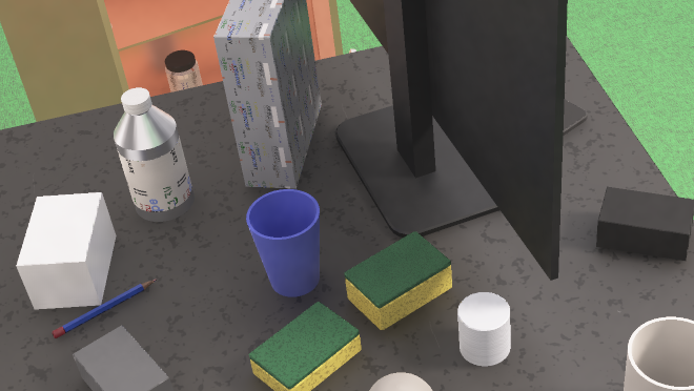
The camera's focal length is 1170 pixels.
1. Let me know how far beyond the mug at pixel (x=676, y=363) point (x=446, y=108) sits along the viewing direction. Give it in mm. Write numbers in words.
one hundred seventy-one millimetres
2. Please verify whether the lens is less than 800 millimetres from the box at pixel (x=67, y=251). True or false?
false
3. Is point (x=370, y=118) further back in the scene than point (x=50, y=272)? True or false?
true
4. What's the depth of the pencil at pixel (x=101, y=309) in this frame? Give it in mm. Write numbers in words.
one thousand two hundred eighteen millimetres
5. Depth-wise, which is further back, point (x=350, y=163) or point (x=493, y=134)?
point (x=350, y=163)
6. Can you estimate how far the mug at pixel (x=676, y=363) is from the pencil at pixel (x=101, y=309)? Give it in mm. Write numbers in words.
five hundred eighty millimetres
